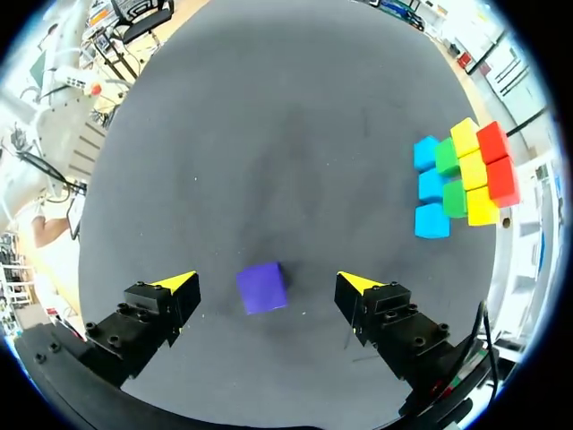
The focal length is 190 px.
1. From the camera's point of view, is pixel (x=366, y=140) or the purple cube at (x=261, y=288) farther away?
pixel (x=366, y=140)
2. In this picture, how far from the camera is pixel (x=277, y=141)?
16.4cm
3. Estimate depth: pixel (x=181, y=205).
15.4cm
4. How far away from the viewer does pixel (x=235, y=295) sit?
14.4cm
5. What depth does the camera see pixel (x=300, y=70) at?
18.0cm
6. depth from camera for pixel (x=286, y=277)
14.6cm
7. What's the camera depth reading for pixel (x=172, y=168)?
16.0cm
